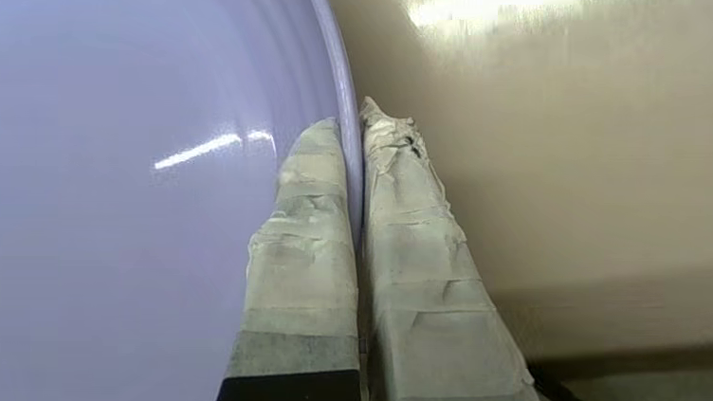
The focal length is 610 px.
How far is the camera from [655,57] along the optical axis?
14.4 centimetres

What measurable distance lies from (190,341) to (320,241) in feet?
0.245

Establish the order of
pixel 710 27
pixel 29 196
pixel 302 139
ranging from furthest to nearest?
1. pixel 29 196
2. pixel 710 27
3. pixel 302 139

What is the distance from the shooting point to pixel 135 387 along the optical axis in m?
0.160

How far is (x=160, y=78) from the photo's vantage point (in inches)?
6.17

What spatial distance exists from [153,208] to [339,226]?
0.257 ft

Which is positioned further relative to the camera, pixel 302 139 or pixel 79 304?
pixel 79 304

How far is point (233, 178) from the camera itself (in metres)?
0.151

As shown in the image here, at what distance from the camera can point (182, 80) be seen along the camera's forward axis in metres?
0.154

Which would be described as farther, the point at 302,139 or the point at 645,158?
the point at 645,158

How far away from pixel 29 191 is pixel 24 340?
1.68 inches

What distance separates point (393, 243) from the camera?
0.097 m

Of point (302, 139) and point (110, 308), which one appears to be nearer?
point (302, 139)

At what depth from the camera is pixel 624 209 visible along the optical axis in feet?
0.488

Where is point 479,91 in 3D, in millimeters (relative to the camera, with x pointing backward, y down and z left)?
(-157, -28, -30)

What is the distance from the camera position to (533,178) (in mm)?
154

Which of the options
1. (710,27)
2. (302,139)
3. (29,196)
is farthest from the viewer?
(29,196)

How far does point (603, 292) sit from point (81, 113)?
5.61 inches

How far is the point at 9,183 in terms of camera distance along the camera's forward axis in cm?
17.4

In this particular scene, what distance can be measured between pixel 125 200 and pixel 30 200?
0.109 ft

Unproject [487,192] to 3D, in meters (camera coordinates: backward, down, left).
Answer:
(-0.158, -0.002, -0.032)

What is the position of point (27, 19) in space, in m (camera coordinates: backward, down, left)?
(-0.167, -0.052, 0.095)

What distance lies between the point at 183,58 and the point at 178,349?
0.074 metres
